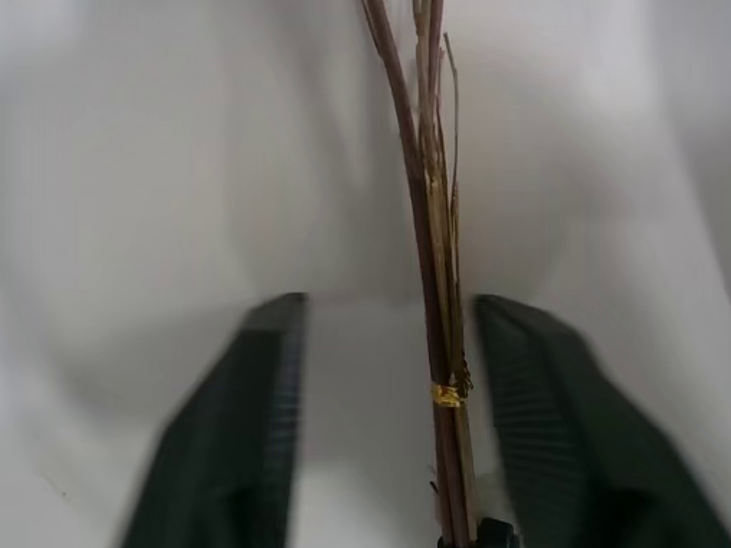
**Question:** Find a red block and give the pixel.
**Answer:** I don't see a red block.

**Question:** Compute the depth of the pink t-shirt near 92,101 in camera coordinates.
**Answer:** I don't see any pink t-shirt in this image.

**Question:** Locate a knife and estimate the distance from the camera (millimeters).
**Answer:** I can't see the knife here.

